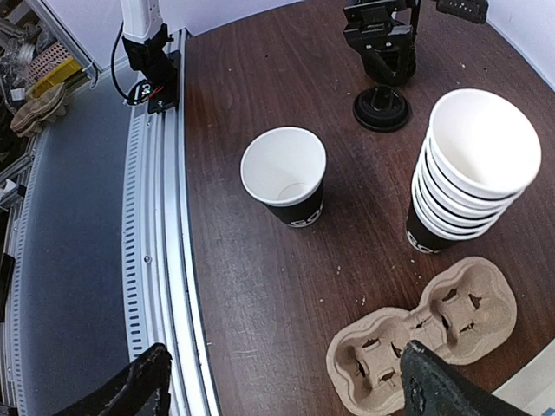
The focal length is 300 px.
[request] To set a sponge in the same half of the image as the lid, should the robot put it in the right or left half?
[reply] Right.
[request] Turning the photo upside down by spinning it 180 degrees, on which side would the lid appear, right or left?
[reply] Left.
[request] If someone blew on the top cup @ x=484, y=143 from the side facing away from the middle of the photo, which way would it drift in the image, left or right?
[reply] Left.
